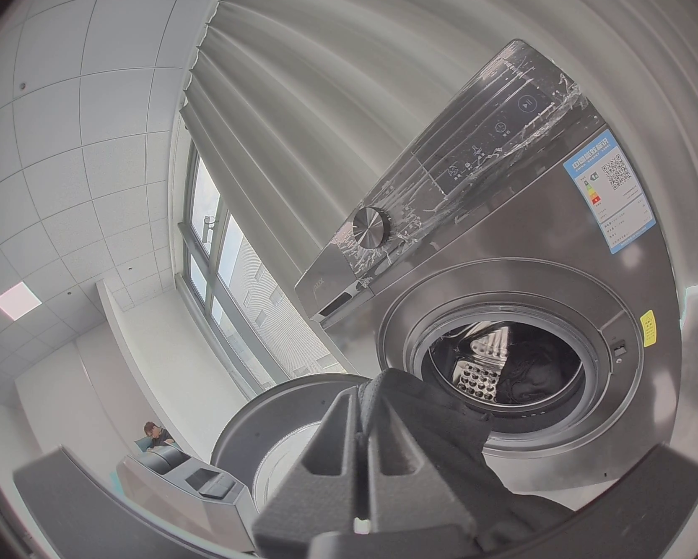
how much farther the spot at 206,120 is than the spot at 329,202: 27 centimeters
viewer distance to the spot at 280,350: 233 centimeters
line length the spot at 180,301 to the spot at 273,151: 370 centimeters
sensor-to-spot at 356,116 distance: 69 centimeters
camera range to the spot at 417,207: 25 centimeters
the spot at 273,151 distance from viewpoint: 91 centimeters
d(the spot at 280,350, the spot at 356,116): 229 centimeters
